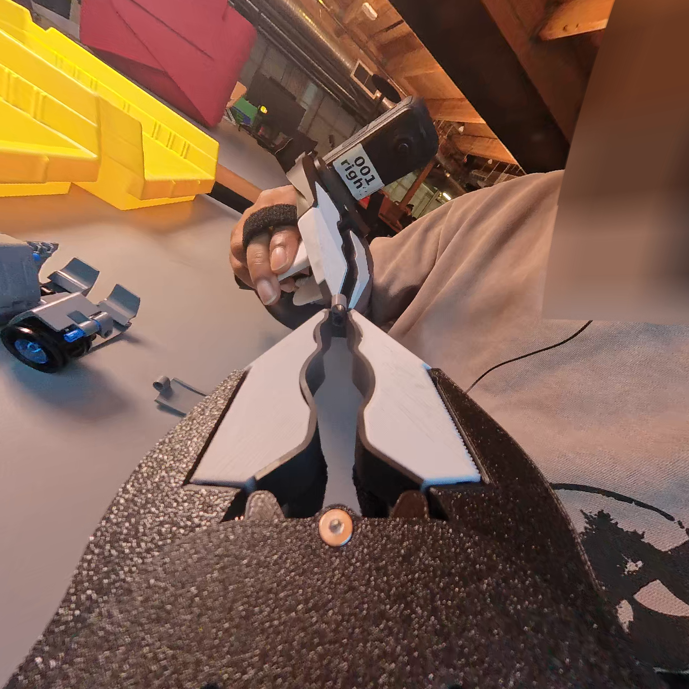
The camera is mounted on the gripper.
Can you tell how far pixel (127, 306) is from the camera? 21.4 cm, roughly.
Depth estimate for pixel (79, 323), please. It's 15.8 cm away.
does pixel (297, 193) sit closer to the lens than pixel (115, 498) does No.
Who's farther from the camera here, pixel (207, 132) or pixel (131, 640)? My answer is pixel (207, 132).
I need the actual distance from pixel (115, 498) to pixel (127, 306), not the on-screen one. Roughly 13.9 cm in a straight line.
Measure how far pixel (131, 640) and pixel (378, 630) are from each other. It comes to 3.4 cm.
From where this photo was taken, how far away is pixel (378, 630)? It's 4.1 cm away.
